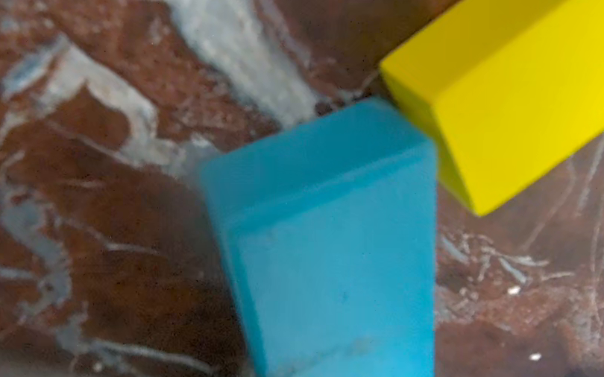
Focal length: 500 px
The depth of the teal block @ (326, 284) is 3 inches.
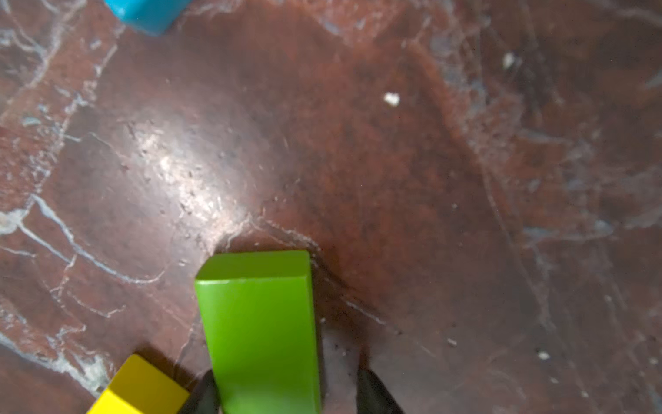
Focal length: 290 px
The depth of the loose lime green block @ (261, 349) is 3 inches.
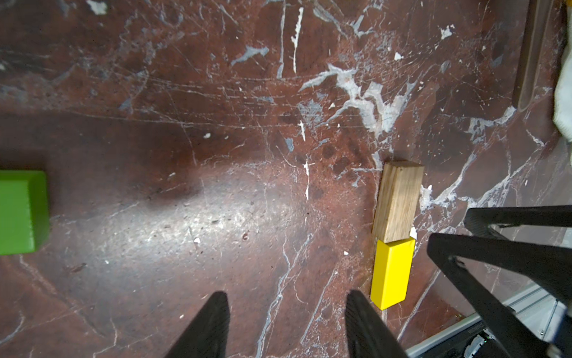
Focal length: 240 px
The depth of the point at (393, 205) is 7 inches.
